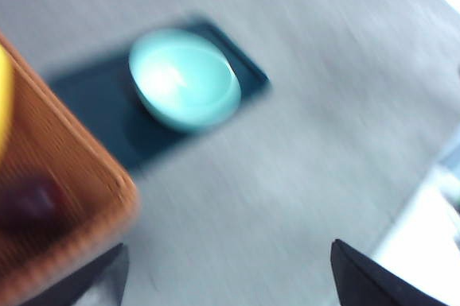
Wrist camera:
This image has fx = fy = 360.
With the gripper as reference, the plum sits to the left.
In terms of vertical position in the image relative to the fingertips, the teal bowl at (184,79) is further up.
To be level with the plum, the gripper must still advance 0.16 m.
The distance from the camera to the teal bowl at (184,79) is 0.47 m.
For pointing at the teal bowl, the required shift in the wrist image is up.
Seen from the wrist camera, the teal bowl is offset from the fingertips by 0.06 m left.
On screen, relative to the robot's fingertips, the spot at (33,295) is lower.
